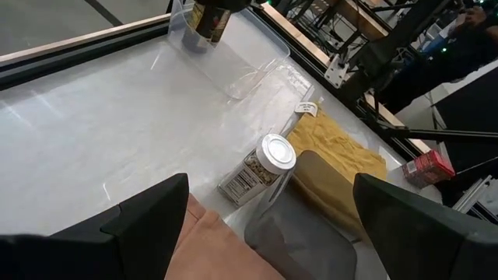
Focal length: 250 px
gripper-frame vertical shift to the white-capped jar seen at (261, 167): down 0.06m
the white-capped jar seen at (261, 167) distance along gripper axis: 0.15m
